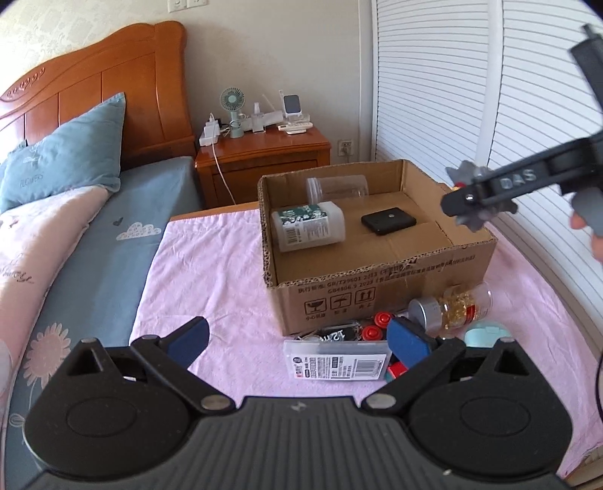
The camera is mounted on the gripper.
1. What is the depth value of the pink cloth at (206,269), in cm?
~36.9 centimetres
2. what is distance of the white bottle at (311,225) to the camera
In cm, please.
~33.0 centimetres
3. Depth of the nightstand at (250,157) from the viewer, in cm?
~89.9 centimetres
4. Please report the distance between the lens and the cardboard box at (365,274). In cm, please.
~24.0 centimetres
